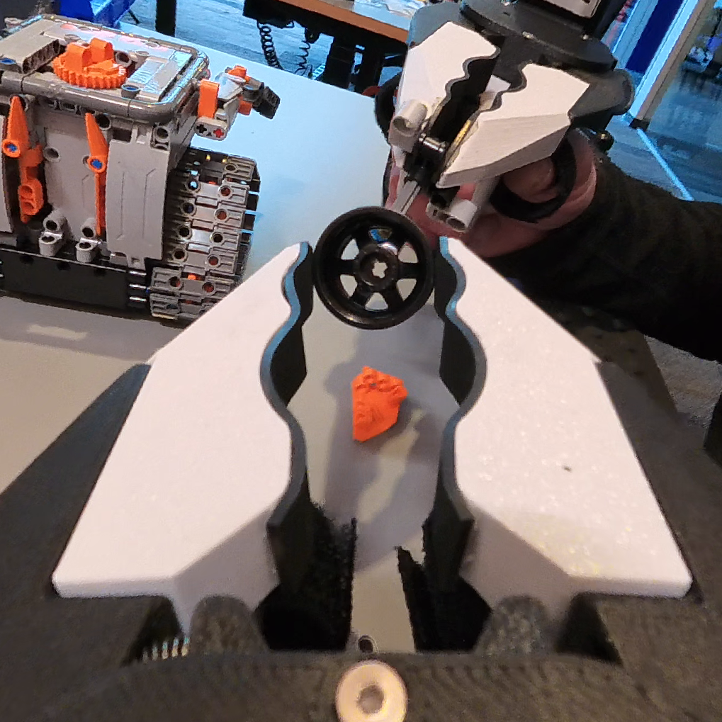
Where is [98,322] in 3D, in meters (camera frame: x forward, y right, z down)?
(0.293, -0.133, -0.022)

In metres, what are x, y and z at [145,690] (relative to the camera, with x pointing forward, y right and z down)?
(0.054, -0.019, 0.028)

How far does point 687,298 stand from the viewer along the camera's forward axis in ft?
1.229

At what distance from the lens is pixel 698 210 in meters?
0.375

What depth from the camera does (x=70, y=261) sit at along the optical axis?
0.269m

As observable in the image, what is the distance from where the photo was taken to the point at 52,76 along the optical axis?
0.797 feet

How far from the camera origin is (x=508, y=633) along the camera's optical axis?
60mm

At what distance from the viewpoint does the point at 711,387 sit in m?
1.775

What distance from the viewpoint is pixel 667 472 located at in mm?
75

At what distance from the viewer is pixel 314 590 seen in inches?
8.63

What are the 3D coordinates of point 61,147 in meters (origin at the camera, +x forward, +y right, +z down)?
(0.246, -0.132, -0.096)

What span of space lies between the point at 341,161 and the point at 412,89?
345 millimetres

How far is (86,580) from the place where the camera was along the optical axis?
0.066 metres
